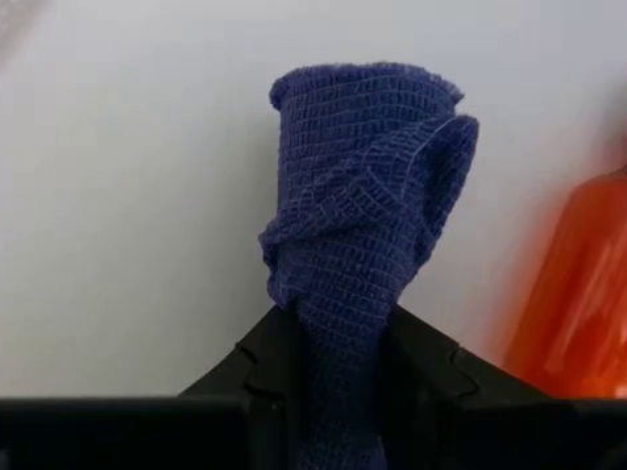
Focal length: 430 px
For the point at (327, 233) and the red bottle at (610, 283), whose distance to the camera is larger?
The red bottle at (610, 283)

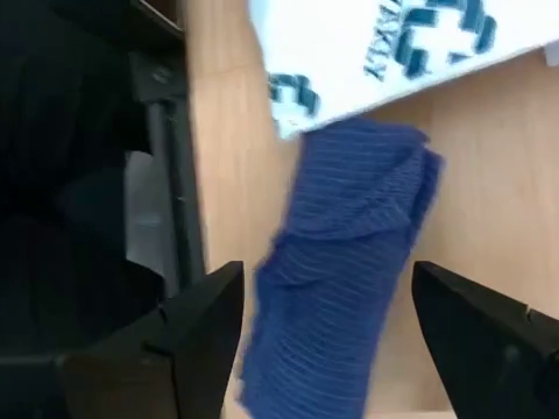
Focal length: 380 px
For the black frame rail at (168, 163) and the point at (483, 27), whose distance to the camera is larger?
The black frame rail at (168, 163)

